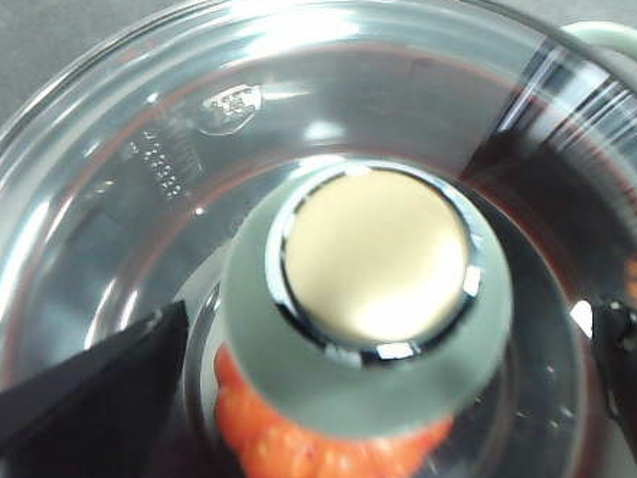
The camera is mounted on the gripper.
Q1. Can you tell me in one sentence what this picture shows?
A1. A close-up from above of a clear glass lid with a pale green and gold knob, with something bright red visible beneath the knob and dark gripper fingers on either side.

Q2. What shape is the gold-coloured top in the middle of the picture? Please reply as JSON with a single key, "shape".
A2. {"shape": "round"}

Q3. What left-right shift would put the TCP in line with the knob @ 368,300? Use a full sentence.
A3. Lining my fingers up with the knob @ 368,300 takes a sideways move of 0.2 inches to the left.

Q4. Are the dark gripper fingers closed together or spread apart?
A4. Spread apart

